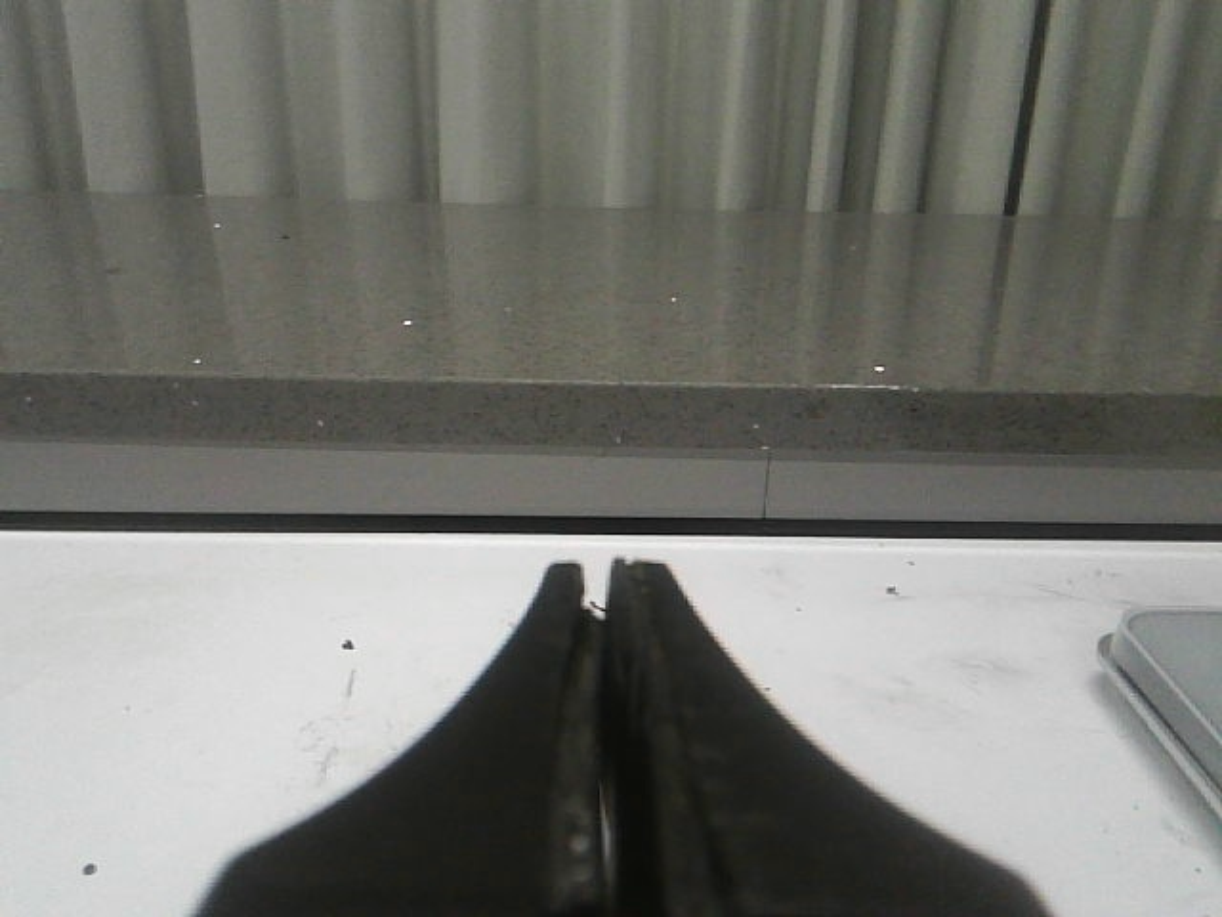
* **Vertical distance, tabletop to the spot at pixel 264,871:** 217 millimeters
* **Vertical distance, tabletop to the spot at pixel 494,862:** 217 millimeters
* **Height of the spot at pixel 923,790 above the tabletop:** 0 millimeters
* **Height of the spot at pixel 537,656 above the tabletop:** 208 millimeters
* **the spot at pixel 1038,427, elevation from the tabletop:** 73 millimeters
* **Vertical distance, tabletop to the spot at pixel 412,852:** 216 millimeters
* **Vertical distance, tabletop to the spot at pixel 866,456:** 51 millimeters
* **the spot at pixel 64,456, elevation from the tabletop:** 44 millimeters
